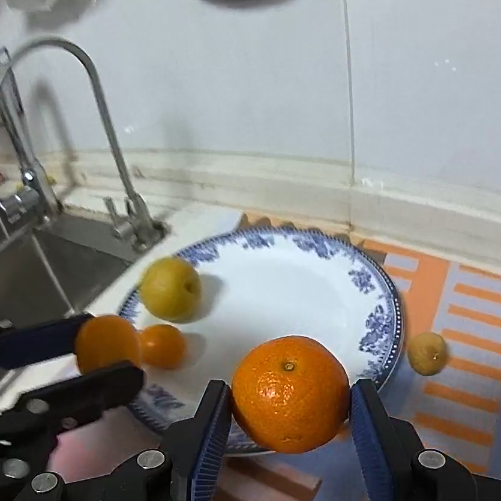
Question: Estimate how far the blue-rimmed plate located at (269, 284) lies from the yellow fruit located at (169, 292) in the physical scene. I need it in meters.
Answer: My estimate is 0.085 meters.

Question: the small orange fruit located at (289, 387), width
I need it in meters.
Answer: That'd be about 0.037 meters.

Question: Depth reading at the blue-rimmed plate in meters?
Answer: Around 0.305 meters.

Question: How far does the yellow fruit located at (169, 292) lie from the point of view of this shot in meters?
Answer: 0.259 meters, roughly.

